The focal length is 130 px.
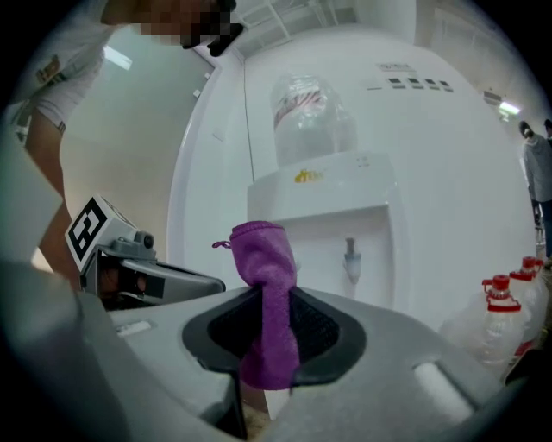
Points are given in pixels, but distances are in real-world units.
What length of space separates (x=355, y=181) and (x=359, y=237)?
0.319 ft

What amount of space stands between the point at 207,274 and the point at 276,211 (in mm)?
588

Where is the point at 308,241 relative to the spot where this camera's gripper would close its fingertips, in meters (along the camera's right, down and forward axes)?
(0.067, -0.012, 0.142)

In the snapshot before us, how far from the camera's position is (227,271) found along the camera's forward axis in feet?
2.162

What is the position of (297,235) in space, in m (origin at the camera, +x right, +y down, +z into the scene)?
(0.040, 0.031, 0.260)

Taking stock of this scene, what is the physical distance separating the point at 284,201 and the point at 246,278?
167 millimetres

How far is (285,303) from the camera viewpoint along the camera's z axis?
95mm

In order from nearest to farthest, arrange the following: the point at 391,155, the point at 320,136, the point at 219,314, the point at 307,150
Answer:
the point at 219,314, the point at 320,136, the point at 307,150, the point at 391,155

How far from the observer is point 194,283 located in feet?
0.333

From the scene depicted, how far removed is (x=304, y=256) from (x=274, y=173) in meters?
0.179

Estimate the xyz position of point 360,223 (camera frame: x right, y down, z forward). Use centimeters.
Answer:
(14.8, 0.5, 20.7)

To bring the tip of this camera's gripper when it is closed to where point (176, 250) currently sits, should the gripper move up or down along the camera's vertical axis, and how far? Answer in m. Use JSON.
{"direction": "down", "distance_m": 0.086}

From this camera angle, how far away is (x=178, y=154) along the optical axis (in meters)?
0.556

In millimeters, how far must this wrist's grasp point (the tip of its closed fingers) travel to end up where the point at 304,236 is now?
160

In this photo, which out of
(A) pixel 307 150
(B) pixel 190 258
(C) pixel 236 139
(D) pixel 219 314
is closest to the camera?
(D) pixel 219 314

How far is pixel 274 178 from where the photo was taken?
10.17 inches

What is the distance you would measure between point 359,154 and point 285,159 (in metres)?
0.211

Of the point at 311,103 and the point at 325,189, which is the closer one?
the point at 325,189

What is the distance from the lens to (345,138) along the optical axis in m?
0.265

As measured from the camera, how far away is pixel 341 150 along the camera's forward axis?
0.897ft

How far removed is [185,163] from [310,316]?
0.799m

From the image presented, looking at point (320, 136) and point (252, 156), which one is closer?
point (320, 136)

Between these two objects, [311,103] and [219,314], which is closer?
[219,314]

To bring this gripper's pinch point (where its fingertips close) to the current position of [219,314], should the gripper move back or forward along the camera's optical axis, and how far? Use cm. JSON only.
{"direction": "back", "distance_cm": 5.2}

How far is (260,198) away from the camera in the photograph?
0.880 ft

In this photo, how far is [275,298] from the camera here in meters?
0.094

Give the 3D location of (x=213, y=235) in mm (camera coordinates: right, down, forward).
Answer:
(-355, 84, 672)
